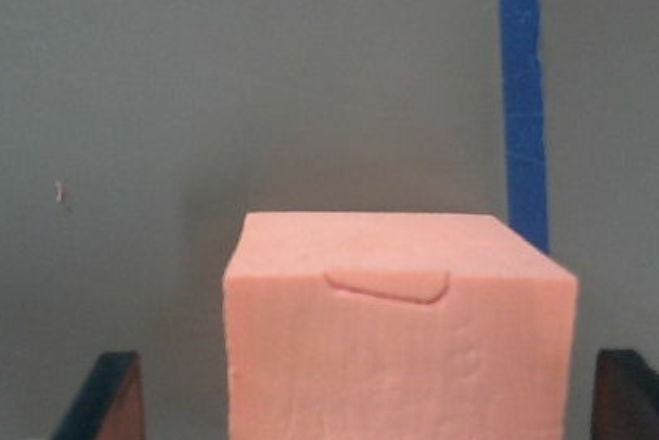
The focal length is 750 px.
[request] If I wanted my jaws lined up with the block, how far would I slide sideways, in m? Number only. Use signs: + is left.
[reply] -0.005
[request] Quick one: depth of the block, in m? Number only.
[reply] 0.131
